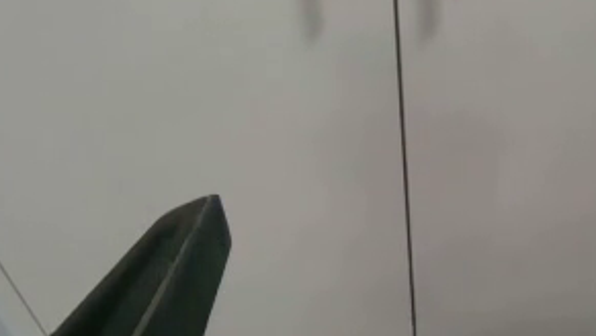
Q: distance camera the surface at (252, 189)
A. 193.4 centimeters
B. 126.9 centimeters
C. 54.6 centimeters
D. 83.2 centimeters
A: C
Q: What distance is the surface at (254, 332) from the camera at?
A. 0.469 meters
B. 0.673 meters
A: B
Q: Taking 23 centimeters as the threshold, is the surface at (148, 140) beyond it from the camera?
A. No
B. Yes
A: B
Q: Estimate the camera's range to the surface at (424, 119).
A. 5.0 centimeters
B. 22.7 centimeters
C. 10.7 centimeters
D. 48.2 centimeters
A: D
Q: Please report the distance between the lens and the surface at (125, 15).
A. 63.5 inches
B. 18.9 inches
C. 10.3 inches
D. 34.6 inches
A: B
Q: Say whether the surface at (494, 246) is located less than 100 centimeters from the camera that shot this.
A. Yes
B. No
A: A
